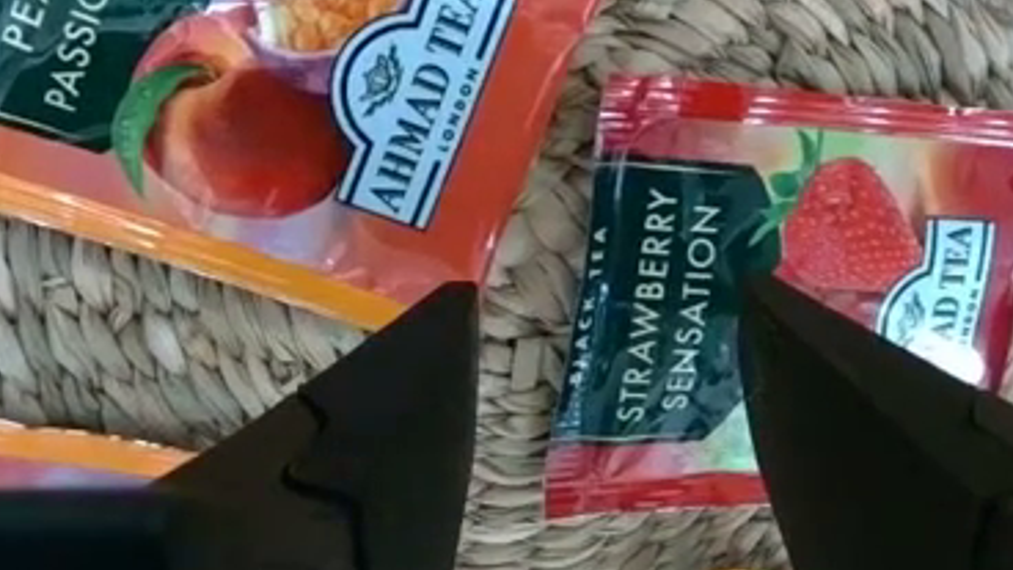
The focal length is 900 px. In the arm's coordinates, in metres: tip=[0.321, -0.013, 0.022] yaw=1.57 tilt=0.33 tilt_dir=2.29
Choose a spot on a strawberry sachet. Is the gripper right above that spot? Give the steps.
Strawberry sachet: at (684, 298)
Where the gripper would land: (582, 292)
Gap right in the image ≈ 0.015 m
Gap up in the image ≈ -0.002 m
Image right, in the arm's axes = (cos(yaw), sin(yaw)) = (cos(1.57), sin(1.57)) = (0.001, 1.000)
Image up, in the arm's axes = (-sin(yaw), cos(yaw)) = (-1.000, 0.001)
Move = gap right × image right + gap up × image up = 0.015 × (0.001, 1.000) + (-0.002) × (-1.000, 0.001) = (0.002, 0.015) m
New position = tip + move = (0.321, -0.013) + (0.002, 0.015) = (0.323, 0.002) m
Length of the move = √(0.002² + 0.015²) = 0.015 m
Lined up (within 0.02 m)? 0.015 < 0.02, so yes
